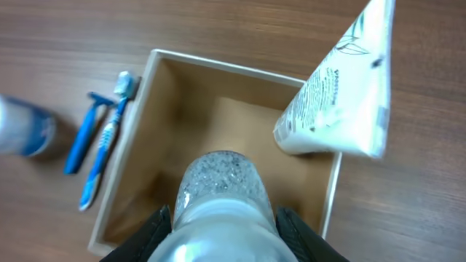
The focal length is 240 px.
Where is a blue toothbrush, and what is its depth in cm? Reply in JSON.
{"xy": [127, 81], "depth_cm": 30.6}
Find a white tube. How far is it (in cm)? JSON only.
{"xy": [333, 119], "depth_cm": 11.3}
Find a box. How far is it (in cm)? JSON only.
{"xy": [211, 102], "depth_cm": 31.4}
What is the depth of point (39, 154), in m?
0.32
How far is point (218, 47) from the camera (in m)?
0.33
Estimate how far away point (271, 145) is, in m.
0.30
